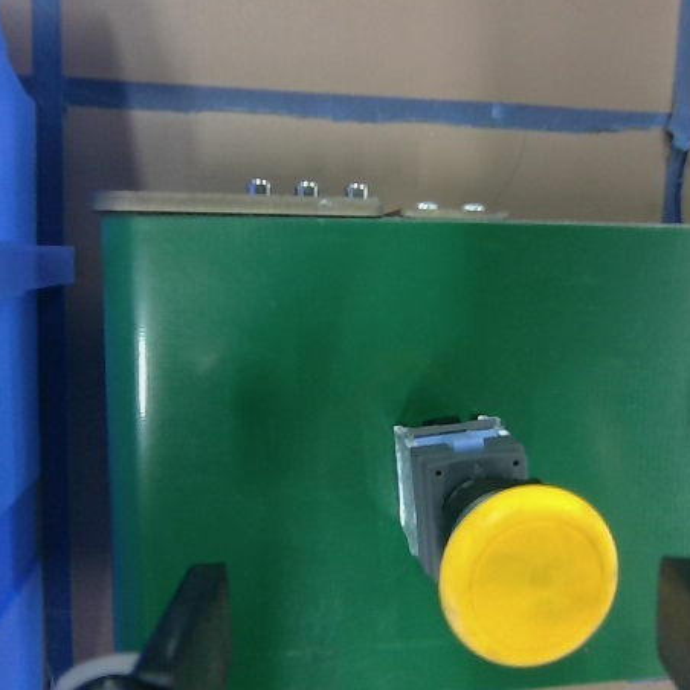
To line the gripper up with the yellow button near [527, 573], it should move 0.019 meters right and 0.004 meters up.
The yellow button near [527, 573] lies at roughly 0.154 meters from the camera.
